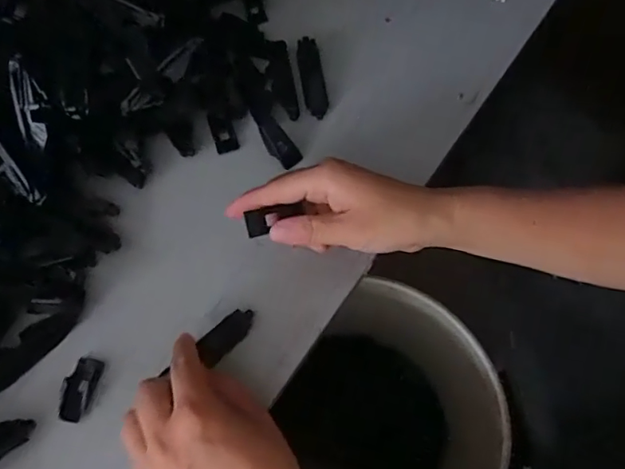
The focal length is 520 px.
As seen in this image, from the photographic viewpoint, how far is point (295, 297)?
1.220 ft

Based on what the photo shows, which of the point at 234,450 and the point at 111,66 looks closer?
the point at 234,450

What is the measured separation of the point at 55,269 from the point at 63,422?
103mm

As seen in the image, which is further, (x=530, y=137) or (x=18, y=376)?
(x=530, y=137)

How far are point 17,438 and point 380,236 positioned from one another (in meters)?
0.269

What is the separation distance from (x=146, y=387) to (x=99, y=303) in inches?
3.80

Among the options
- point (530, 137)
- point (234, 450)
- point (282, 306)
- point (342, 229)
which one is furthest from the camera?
point (530, 137)

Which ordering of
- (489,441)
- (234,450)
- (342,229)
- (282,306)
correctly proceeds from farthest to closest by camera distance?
(489,441)
(282,306)
(342,229)
(234,450)

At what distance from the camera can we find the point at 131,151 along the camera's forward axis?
40.5cm

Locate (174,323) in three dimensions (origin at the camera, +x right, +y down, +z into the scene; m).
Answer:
(-0.099, 0.064, 0.372)

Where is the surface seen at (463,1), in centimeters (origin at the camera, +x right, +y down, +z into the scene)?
(14.2, -21.9, 49.0)

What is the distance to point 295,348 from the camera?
361 mm

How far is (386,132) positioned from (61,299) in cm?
27.9

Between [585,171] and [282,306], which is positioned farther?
[585,171]

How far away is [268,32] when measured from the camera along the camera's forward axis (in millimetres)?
464

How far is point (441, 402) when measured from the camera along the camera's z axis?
2.691 feet

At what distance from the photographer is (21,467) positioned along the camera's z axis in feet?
1.096

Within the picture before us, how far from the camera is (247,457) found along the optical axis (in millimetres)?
284

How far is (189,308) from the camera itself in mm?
374

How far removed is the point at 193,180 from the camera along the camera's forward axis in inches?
16.24

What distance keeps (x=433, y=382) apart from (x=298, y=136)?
544 mm

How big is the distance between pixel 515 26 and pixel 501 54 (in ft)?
0.125

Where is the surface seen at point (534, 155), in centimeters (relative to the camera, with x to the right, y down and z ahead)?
(22.2, -7.9, 52.3)
